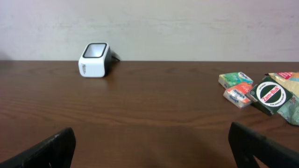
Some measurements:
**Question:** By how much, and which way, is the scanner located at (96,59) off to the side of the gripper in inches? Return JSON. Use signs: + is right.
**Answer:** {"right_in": -6.6}

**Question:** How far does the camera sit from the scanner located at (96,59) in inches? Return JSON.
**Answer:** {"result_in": 18.8}

